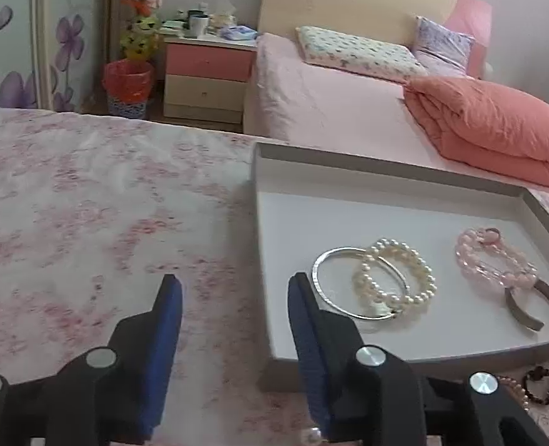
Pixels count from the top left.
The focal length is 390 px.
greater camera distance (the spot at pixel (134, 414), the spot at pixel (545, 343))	The spot at pixel (545, 343)
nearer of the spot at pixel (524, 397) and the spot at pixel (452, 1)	The spot at pixel (524, 397)
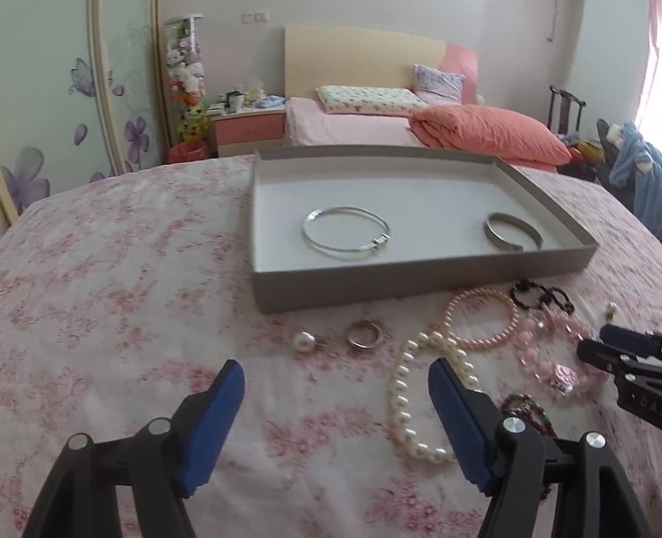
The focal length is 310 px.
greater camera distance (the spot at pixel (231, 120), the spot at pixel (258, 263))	The spot at pixel (231, 120)
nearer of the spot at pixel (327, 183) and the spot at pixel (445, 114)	The spot at pixel (327, 183)
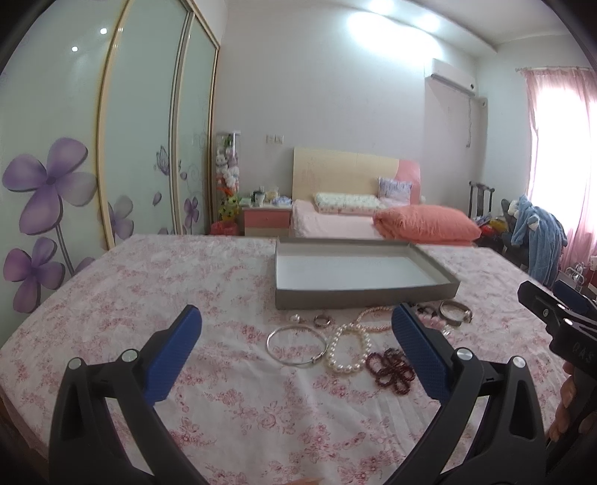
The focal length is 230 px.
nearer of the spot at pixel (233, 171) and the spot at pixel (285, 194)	The spot at pixel (233, 171)
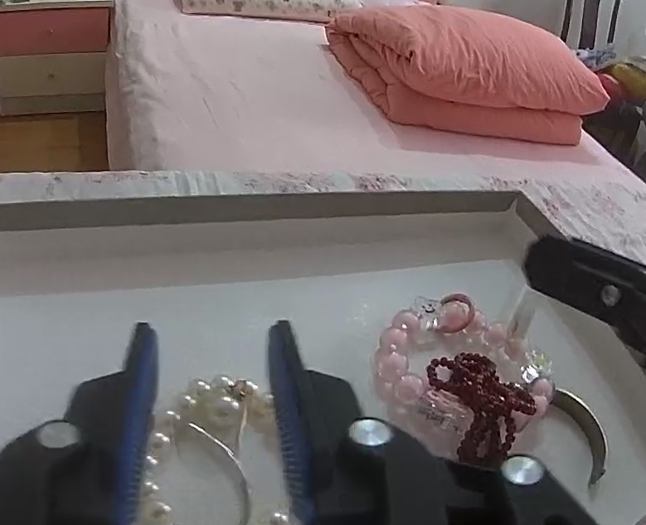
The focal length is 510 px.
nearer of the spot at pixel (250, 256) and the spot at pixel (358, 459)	The spot at pixel (358, 459)
